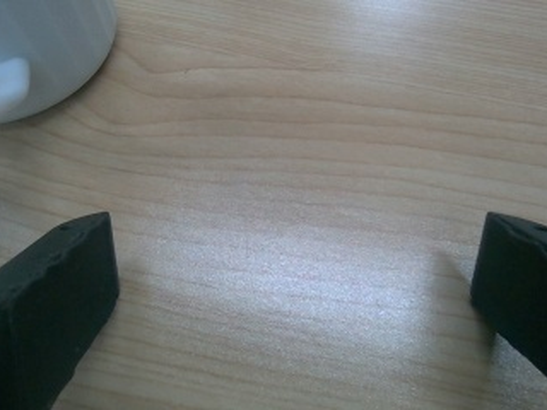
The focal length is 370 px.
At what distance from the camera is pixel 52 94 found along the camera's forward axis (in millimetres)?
116

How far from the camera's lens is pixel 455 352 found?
9.4 cm

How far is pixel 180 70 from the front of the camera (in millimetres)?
133

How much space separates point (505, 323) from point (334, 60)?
3.97 inches

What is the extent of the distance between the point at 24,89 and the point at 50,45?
1.8 cm

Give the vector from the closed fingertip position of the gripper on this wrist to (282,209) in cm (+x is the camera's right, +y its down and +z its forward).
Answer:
(-0.2, -0.5, -0.3)

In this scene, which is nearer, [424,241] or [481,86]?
[424,241]

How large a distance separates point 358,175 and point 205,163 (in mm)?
47

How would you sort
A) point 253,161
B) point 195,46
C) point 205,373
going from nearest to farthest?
point 205,373
point 253,161
point 195,46

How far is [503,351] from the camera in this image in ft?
0.309

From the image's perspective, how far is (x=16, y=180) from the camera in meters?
0.111

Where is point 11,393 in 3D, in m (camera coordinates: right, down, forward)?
(-0.039, 0.028, 0.054)

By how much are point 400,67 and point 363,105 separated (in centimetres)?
2.4

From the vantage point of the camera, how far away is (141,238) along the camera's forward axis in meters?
0.104

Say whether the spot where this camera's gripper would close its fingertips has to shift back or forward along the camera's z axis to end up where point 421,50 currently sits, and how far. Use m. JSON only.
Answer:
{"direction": "forward", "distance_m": 0.028}

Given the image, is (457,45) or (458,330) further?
(457,45)

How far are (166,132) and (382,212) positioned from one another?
0.073m

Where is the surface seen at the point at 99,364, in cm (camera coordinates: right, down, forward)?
(-4.3, 3.9, 8.9)

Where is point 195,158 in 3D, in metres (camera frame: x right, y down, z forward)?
(-0.025, -0.015, 0.117)

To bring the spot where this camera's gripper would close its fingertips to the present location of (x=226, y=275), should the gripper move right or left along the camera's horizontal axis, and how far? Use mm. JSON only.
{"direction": "left", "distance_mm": 18}

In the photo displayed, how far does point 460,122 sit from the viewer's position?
0.413ft

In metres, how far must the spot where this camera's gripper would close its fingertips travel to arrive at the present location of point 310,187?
0.013

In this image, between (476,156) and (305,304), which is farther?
(476,156)

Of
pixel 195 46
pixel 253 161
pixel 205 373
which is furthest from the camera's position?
pixel 195 46

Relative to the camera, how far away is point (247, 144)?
12.0cm

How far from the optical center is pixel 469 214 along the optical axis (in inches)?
4.36

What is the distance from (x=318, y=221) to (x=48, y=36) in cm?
9.4
